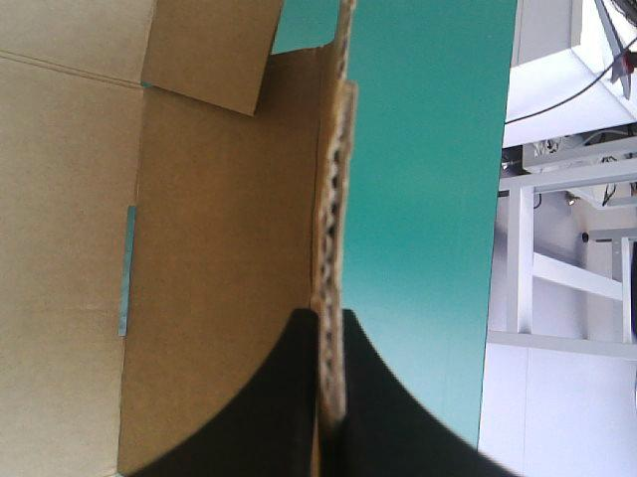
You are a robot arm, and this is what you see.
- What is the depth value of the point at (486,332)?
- It's 17.8 inches away.
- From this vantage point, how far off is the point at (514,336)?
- The point at (514,336) sits about 63.3 inches away.
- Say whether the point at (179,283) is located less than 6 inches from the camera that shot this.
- No.
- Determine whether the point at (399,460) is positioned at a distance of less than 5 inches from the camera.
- Yes.
